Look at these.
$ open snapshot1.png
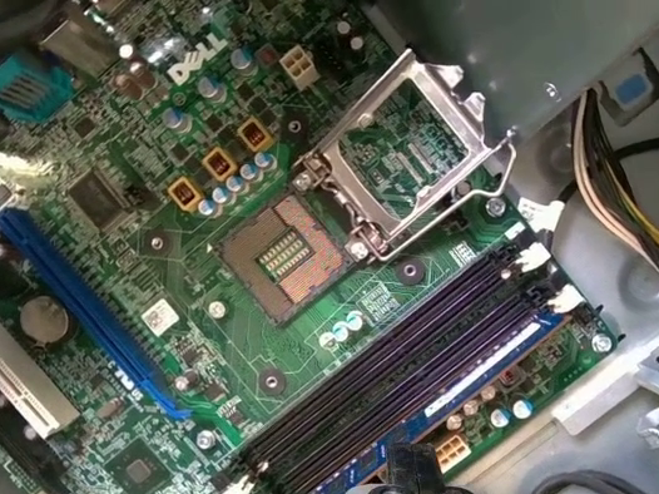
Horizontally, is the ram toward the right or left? right
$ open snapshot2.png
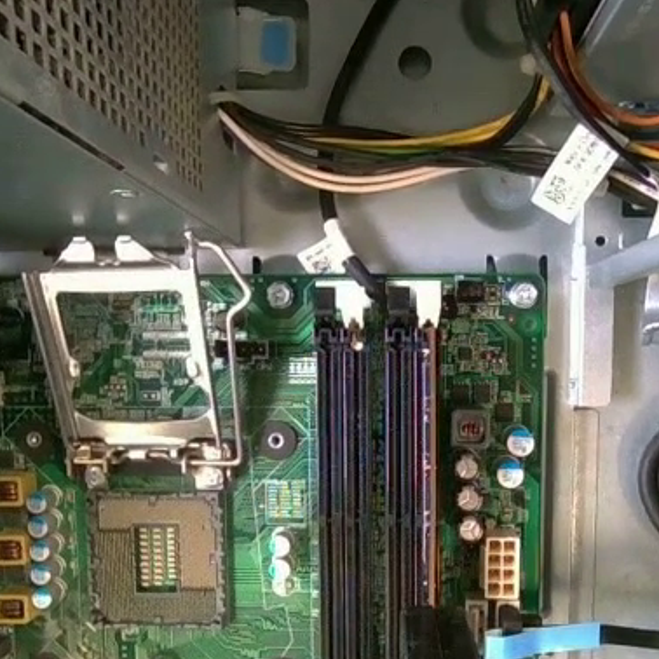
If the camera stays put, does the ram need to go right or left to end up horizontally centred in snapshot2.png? left
